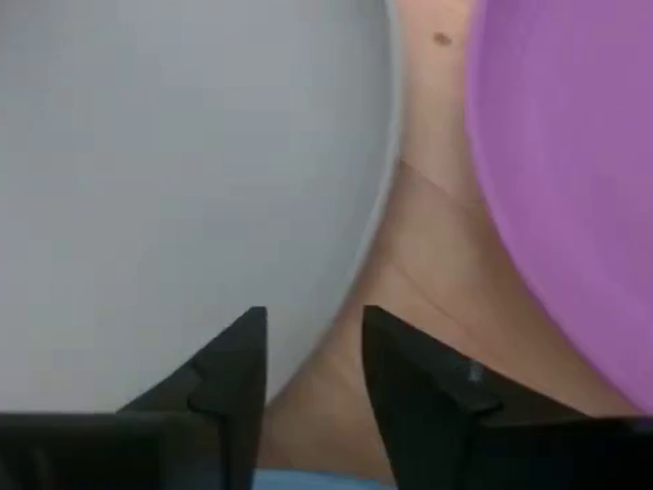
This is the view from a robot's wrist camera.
**How much do the fingers need to go left or right to get in line with the grey plate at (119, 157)? Round it.**
7 centimetres to the left

**Please estimate how far the grey plate lies ahead of the gripper tips along its pointing axis. Round it.**
Approximately 7 centimetres

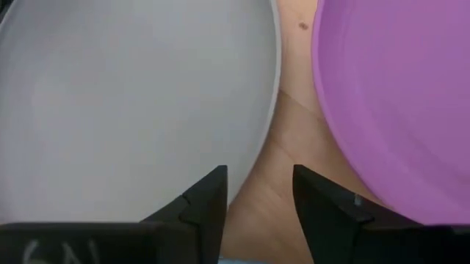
**How much do the fingers need to go left or right to get in line with the white plate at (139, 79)? Round it.**
8 centimetres to the left

**Please estimate how far the white plate lies ahead of the gripper tips along its pointing axis. Round it.**
Approximately 7 centimetres

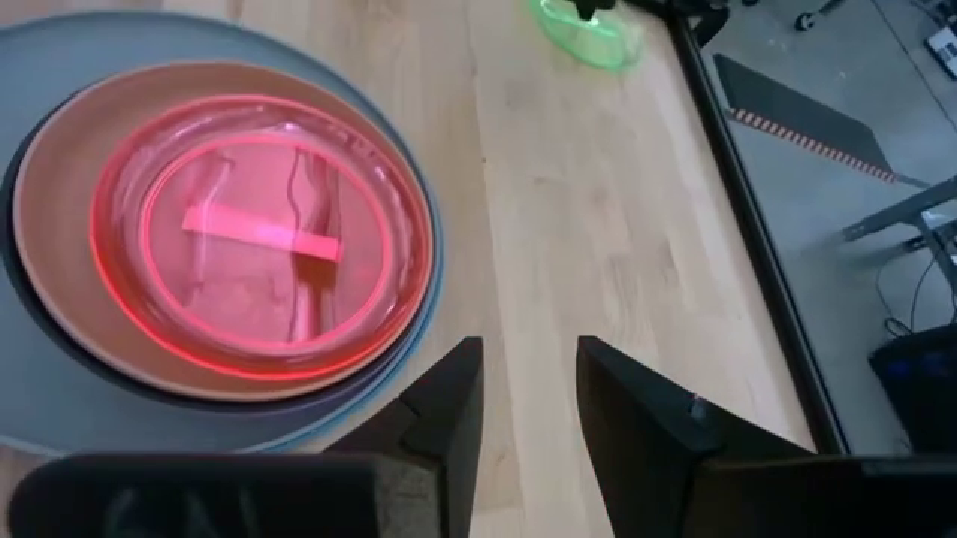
**How much do the fingers need to go left or right to get in line with the grey plate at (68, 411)? Round it.**
19 centimetres to the left

**Please estimate how far the grey plate lies ahead of the gripper tips along its pointing axis. Round it.**
Approximately 8 centimetres

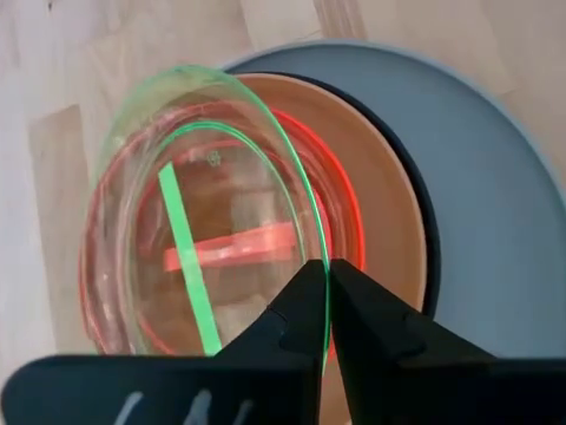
**How much do the fingers need to go left or right to get in line with the grey plate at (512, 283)? Round it.**
10 centimetres to the right

**Please estimate how far the grey plate lies ahead of the gripper tips along its pointing axis. Round it.**
Approximately 7 centimetres

